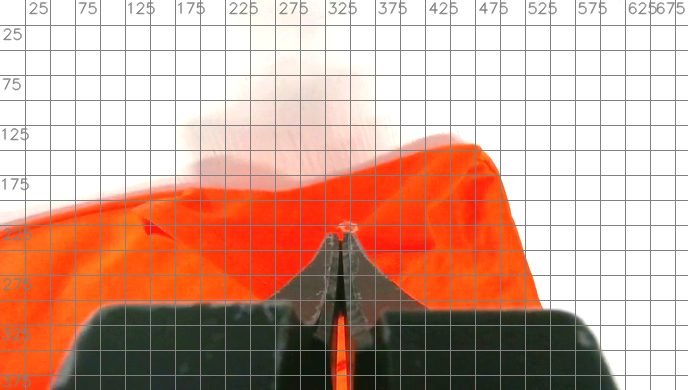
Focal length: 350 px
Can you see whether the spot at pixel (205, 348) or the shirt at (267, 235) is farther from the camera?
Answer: The shirt at (267, 235).
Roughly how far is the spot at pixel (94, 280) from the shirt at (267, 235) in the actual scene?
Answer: 5.5 inches.
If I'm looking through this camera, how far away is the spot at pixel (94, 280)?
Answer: 10.1 inches.
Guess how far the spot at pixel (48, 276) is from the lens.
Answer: 10.2 inches.
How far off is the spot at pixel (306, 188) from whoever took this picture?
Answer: 9.1 inches.
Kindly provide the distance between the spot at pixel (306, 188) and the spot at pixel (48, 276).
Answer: 8.2 inches.
